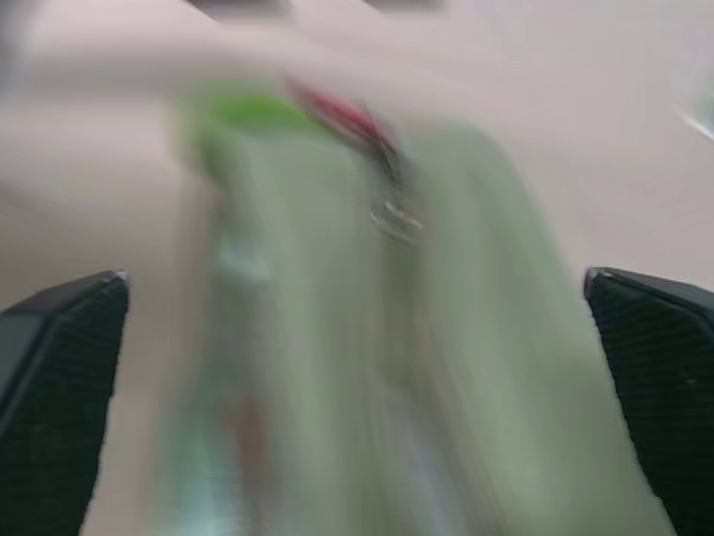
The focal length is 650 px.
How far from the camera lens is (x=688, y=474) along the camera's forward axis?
83 millimetres

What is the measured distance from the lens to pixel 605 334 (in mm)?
103

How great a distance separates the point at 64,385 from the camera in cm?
7.3

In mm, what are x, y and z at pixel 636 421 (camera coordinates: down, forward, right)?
(21, 94, 39)

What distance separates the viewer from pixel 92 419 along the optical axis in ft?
0.27

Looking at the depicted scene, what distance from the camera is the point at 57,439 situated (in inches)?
2.79

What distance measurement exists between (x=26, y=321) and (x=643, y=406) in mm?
81

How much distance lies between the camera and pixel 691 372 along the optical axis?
0.264ft

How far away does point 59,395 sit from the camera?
0.07m

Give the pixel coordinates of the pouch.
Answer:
(437,369)

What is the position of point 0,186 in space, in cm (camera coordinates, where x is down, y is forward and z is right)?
(-4.3, 32.3, -18.9)

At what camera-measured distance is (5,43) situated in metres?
0.40
